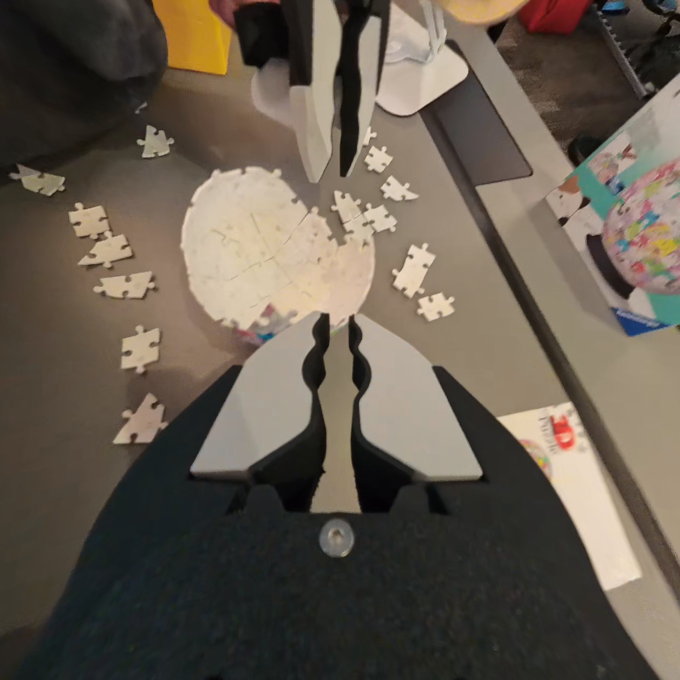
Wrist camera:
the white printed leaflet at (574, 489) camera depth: 26cm
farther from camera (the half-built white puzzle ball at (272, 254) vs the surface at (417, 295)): the surface at (417, 295)
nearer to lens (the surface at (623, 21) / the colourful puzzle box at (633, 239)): the colourful puzzle box at (633, 239)
